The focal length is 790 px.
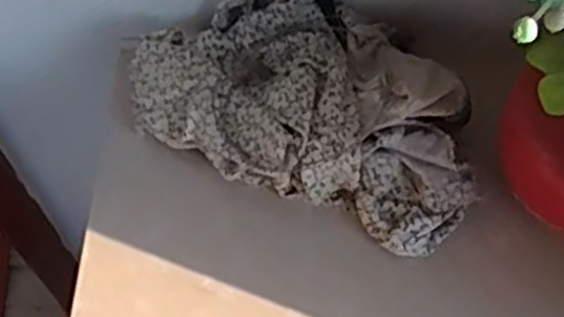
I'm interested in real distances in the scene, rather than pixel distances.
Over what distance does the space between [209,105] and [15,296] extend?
0.845 metres

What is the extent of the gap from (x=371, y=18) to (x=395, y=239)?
17.4 cm

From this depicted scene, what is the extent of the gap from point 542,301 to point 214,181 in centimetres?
24.3

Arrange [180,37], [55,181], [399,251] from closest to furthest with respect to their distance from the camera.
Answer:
[399,251], [180,37], [55,181]

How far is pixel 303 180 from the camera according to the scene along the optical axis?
0.534 m

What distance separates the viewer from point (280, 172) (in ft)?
1.743

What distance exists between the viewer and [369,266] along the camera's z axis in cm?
54.1

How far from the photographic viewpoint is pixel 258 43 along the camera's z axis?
57.8cm

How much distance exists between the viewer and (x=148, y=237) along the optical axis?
578mm

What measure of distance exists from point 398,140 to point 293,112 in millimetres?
72

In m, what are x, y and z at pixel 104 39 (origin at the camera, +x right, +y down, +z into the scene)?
(-0.172, -0.116, 0.773)

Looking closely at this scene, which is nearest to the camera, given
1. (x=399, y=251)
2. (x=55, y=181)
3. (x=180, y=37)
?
(x=399, y=251)

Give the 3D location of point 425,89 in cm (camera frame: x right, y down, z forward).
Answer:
(9.5, -4.5, 51.7)

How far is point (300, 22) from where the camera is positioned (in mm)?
573

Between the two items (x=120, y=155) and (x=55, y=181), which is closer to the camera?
(x=120, y=155)

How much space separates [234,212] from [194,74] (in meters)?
0.103

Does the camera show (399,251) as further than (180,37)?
No

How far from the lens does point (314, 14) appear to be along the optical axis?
1.888ft

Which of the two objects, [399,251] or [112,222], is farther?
[112,222]

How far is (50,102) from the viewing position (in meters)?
0.815

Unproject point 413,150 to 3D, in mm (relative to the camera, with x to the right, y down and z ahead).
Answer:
(88, -5, 526)

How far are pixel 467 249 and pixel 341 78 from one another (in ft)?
0.479

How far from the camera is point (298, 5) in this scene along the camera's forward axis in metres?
0.568
